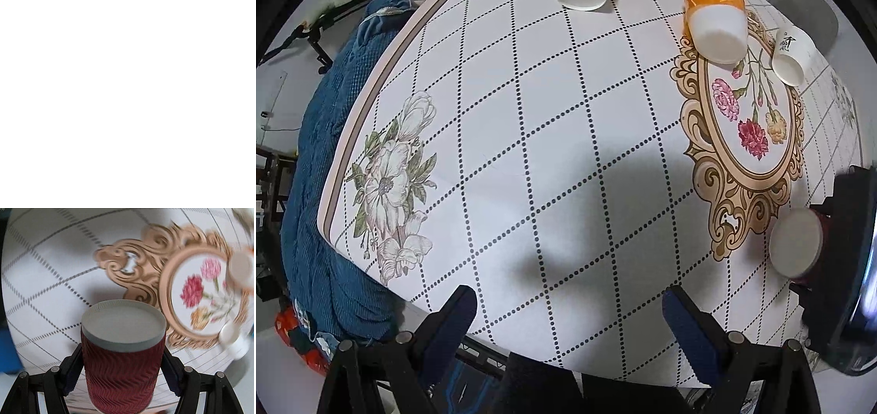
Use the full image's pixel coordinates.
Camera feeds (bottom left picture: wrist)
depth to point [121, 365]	7.6 cm
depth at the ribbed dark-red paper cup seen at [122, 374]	7.8 cm
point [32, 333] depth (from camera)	17.2 cm
